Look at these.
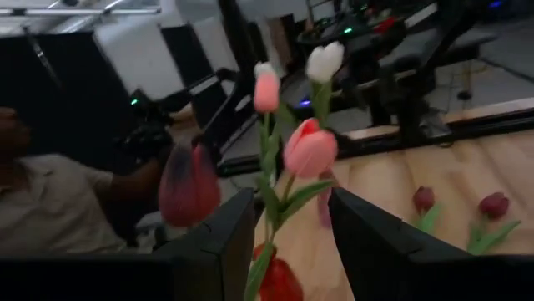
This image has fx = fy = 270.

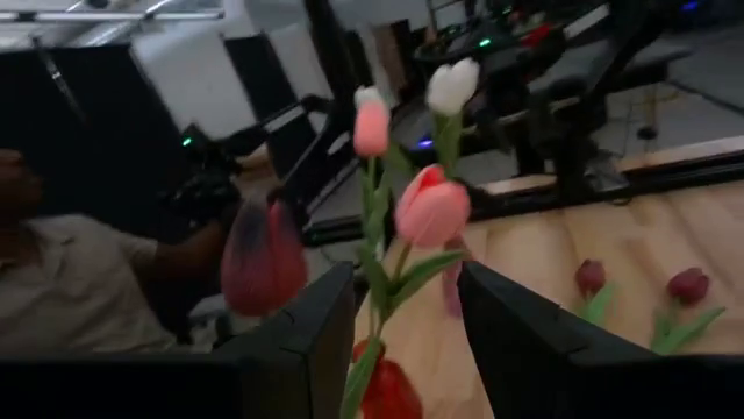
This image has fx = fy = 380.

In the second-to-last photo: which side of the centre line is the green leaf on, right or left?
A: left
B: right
B
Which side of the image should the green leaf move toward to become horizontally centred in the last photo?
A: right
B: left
B
